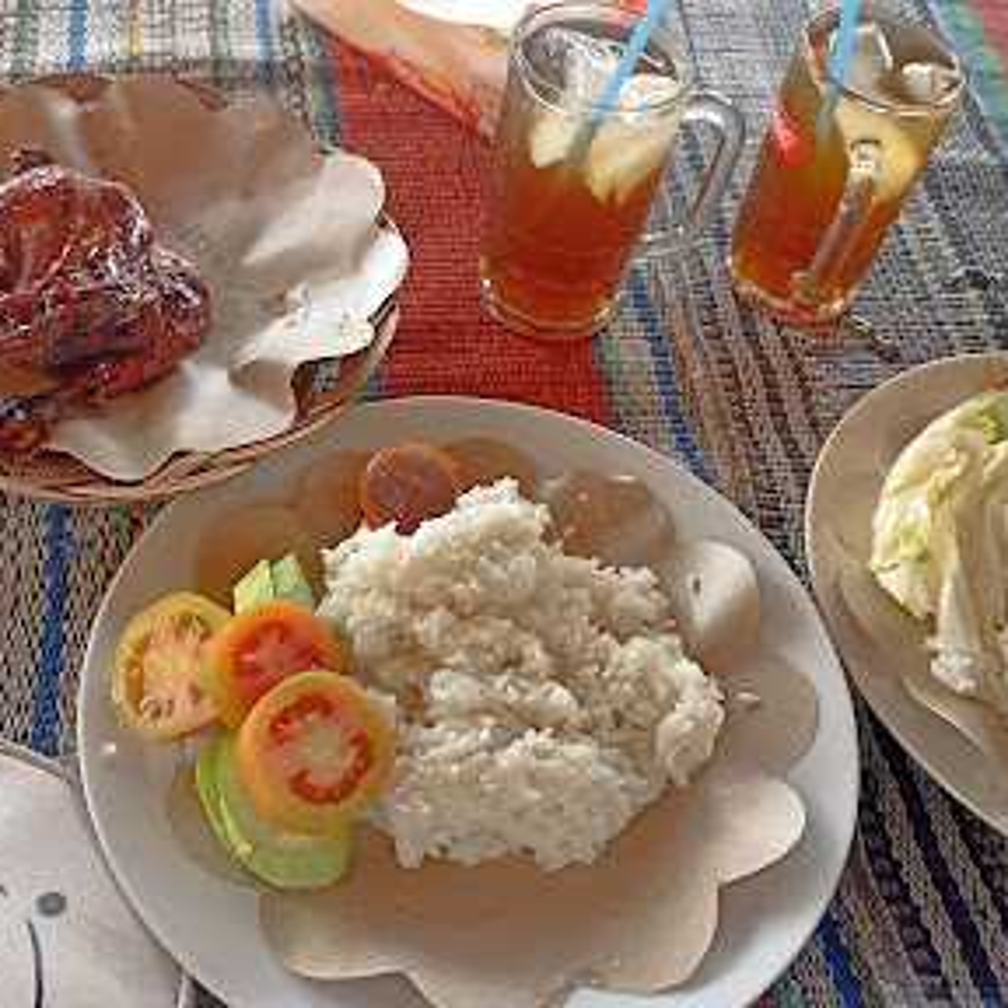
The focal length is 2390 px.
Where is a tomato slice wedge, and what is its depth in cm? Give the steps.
Location: (316, 754)
Edge pixels: (278, 824), (351, 680)
Size in pixels = √((351 − 278)² + (824 − 680)²) = 161 px
Physical size ≈ 4.7 cm
Distance from the camera = focal length × physical size ÷ size in pixels = 2390 × 4.7 ÷ 161 = 69.8 cm
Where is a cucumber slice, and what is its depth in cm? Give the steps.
Location: (264, 838)
Edge pixels: (194, 771), (330, 883)
Size in pixels = √((330 − 194)² + (883 − 771)²) = 176 px
Physical size ≈ 5.1 cm
Distance from the camera = focal length × physical size ÷ size in pixels = 2390 × 5.1 ÷ 176 = 69.3 cm
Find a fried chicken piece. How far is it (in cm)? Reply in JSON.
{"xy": [43, 292], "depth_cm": 79.7}
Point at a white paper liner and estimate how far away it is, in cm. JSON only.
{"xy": [197, 208], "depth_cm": 88.0}
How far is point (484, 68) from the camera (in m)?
0.982
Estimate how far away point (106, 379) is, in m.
0.792
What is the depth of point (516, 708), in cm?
72.8
